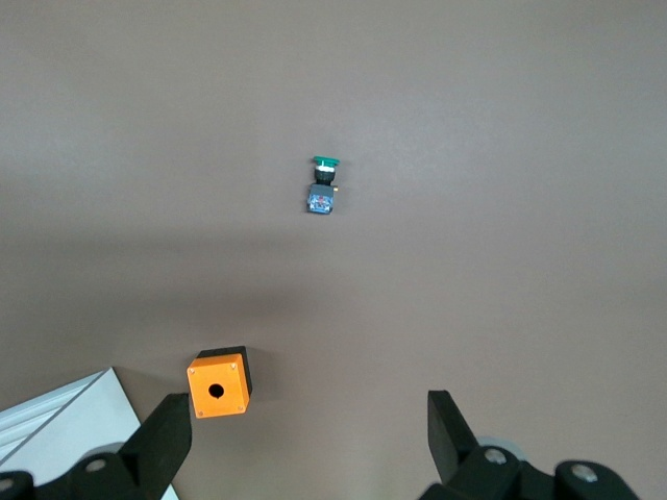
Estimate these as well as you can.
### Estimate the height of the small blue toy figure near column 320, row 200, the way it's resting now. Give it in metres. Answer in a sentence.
I'd say 0.026 m.

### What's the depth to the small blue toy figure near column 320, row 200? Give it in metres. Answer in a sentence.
The small blue toy figure near column 320, row 200 sits about 0.565 m away.

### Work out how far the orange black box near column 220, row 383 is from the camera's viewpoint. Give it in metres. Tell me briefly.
Roughly 0.568 m.

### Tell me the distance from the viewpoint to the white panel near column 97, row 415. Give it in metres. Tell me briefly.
Somewhere near 0.549 m.

